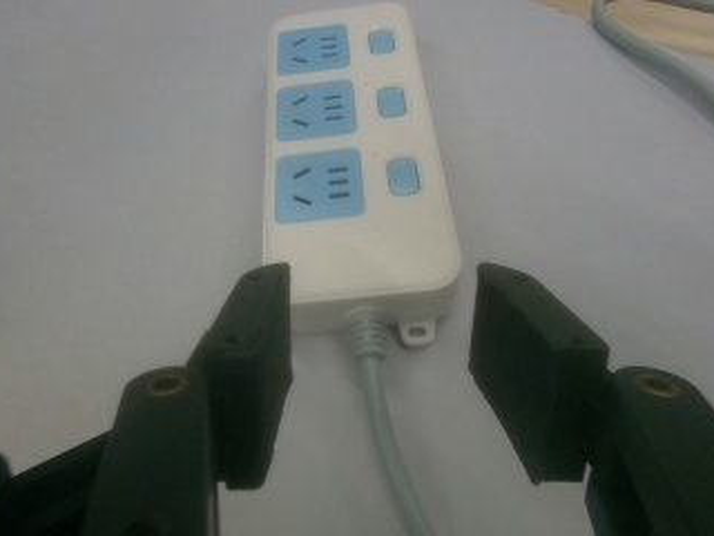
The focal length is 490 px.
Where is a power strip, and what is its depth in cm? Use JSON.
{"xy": [360, 228], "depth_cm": 17.9}
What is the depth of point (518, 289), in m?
0.088
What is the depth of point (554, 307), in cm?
8.1
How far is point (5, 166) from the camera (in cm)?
25.8
